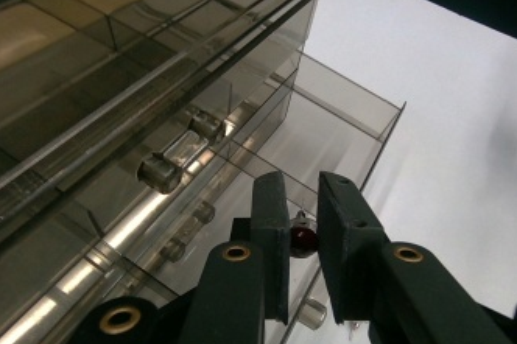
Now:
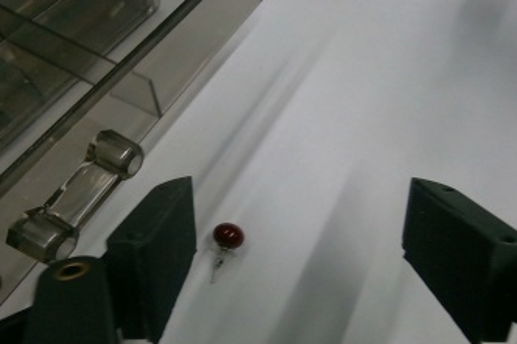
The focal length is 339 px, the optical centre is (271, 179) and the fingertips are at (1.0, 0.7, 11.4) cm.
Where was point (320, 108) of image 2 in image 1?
[403, 213]
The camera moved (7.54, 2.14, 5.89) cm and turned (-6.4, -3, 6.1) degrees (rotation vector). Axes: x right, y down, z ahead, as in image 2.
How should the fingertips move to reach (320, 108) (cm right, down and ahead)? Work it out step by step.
Match in image 1: (403, 213)
Lens distortion: small
With the camera's turn undone = (403, 213) rotated by (6.4, 3, -6.1) degrees = (424, 160)
Parallax in x = 424 − 320 = 104 px
Pixels from centre = 424 − 271 = 153 px
Depth = (focal length × move right − pixels from centre × move ahead) ÷ parallax = (339 × 7.54 − 153 × 5.89) ÷ 104 = (2556.06 − 901.17) ÷ 104 = 1654.89 ÷ 104 = 15.9 cm
Right of the camera = (x − centre x) × depth ÷ focal length = (320 − 271) × 15.9 ÷ 339 = 2.3 cm
Down from the camera = (y − centre y) × depth ÷ focal length = (108 − 179) × 15.9 ÷ 339 = -3.3 cm
Offset = (right, down, depth) − fingertips = (2.3, -3.3, 15.9) − (1.0, 0.7, 11.4) = (1.3, -4.0, 4.5) cm
Would the fingertips close on that exact spot? no
